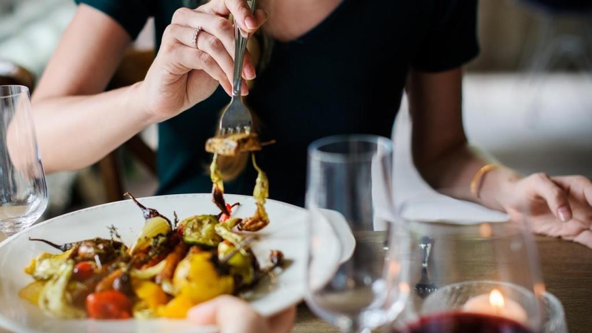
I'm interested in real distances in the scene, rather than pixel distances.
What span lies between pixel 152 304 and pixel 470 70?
16.2 feet

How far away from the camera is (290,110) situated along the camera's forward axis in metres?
1.27

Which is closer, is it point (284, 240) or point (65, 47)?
point (284, 240)

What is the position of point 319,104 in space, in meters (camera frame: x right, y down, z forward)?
(0.05, -0.12, 1.29)

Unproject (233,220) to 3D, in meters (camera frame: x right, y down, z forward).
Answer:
(-0.07, 0.06, 0.75)

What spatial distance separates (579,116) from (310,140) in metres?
3.40

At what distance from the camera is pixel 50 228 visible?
778mm

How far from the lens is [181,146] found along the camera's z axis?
50.9 inches

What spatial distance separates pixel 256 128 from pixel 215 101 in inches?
3.7

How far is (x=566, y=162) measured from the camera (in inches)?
135

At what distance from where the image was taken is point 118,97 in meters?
1.00

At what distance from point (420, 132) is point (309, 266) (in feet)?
3.19

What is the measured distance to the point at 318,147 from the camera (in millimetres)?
513

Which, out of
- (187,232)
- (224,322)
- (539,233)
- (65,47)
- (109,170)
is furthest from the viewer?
(109,170)

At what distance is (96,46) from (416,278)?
32.4 inches

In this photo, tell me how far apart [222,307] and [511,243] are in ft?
0.79

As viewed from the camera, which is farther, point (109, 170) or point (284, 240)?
point (109, 170)

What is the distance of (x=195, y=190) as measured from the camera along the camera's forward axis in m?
1.27

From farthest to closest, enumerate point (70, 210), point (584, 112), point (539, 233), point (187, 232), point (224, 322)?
point (584, 112) > point (70, 210) > point (539, 233) > point (187, 232) > point (224, 322)

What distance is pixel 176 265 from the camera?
0.64 meters

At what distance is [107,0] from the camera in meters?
1.17

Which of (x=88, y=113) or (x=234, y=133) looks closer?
(x=234, y=133)

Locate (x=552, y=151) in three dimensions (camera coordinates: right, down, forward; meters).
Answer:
(1.43, -0.09, 3.62)
